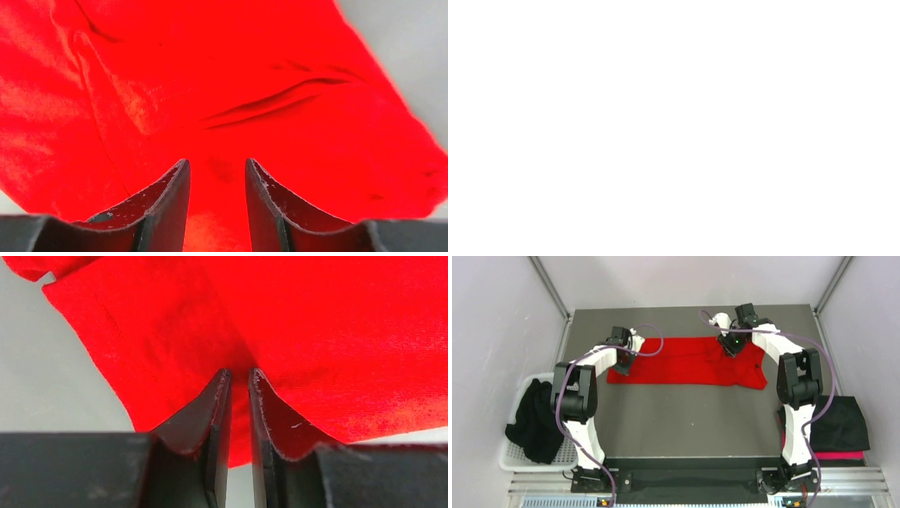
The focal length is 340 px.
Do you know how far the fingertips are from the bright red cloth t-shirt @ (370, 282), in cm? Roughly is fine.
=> 7 cm
